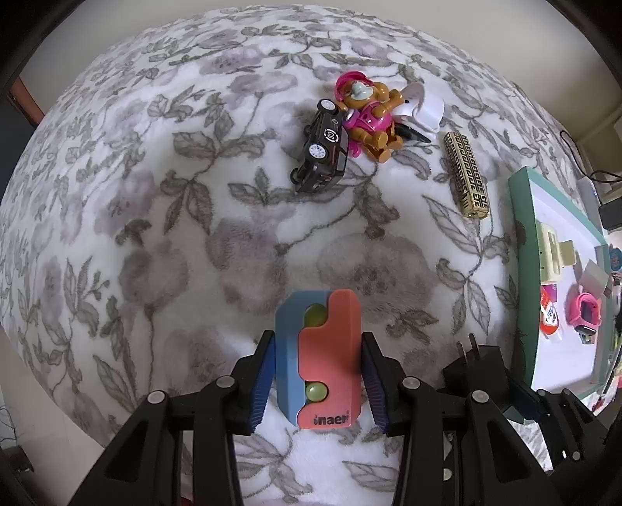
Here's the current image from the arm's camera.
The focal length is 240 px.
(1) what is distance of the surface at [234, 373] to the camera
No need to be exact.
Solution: 8 cm
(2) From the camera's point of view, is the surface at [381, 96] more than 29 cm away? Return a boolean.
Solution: false
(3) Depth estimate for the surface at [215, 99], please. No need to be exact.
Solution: 16 cm
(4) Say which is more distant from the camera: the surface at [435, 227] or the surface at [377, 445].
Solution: the surface at [435, 227]
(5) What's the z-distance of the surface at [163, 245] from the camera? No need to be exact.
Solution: 14 cm
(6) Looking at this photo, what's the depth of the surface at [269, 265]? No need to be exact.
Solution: 14 cm
